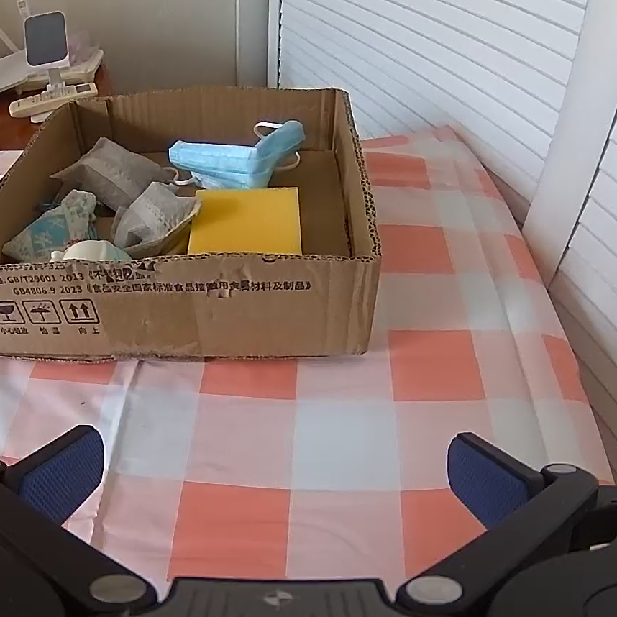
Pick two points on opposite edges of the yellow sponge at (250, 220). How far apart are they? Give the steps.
Real span ≈ 6.8 cm
Opposite edges: (193, 220), (299, 220)
Apparent span = 299 − 193 = 106 px
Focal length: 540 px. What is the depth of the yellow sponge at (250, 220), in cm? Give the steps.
Depth = focal length × real span ÷ apparent span = 540 × 6.8 ÷ 106 = 34.6 cm
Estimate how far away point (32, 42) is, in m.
0.654
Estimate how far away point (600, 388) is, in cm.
38.9
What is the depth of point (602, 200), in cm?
34.7
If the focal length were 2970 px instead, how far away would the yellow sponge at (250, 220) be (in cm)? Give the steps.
Depth = focal length × real span ÷ apparent span = 2970 × 6.8 ÷ 106 = 190.5 cm
